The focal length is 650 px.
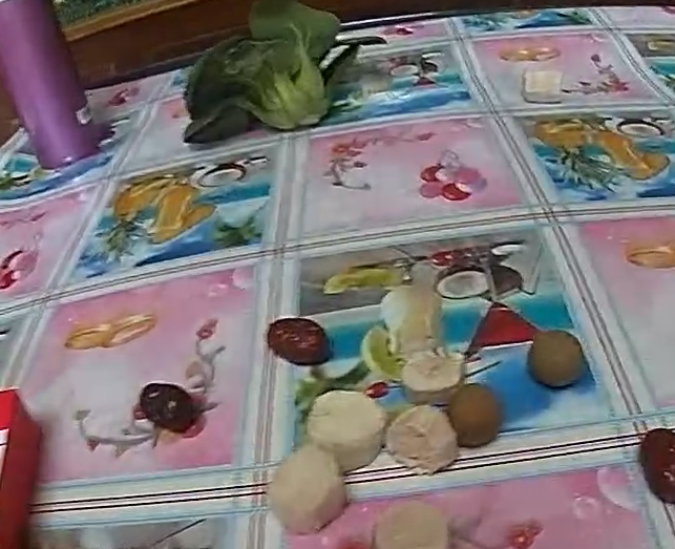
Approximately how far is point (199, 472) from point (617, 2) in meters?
1.391

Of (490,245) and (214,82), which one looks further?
(214,82)

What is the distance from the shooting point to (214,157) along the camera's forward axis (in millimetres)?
464

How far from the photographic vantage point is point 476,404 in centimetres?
21.8

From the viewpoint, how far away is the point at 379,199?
0.375m

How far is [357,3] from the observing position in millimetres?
1246

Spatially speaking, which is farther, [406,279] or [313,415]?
[406,279]

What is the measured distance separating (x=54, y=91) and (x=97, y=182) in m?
0.104

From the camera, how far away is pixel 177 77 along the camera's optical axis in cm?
64.2

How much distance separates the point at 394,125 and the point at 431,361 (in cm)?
25.4

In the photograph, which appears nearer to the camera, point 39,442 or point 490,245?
point 39,442

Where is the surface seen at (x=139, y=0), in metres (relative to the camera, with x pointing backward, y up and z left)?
(-1.246, 0.597, 0.418)

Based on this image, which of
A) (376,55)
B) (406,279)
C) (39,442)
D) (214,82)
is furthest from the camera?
(376,55)

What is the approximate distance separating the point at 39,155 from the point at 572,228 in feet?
1.466

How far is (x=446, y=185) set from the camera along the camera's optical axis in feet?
1.231

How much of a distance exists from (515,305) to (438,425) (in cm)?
9.3

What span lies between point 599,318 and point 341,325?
11.6 cm

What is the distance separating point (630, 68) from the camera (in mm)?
496

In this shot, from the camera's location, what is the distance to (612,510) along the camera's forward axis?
193 millimetres

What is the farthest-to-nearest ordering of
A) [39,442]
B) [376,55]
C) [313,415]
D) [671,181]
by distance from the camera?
[376,55] > [671,181] > [39,442] > [313,415]

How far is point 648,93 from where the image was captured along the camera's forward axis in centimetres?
46.0

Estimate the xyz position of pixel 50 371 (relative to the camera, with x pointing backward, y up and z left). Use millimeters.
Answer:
(-306, -44, 148)

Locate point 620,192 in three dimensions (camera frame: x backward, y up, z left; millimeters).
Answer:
(-346, 52, -161)
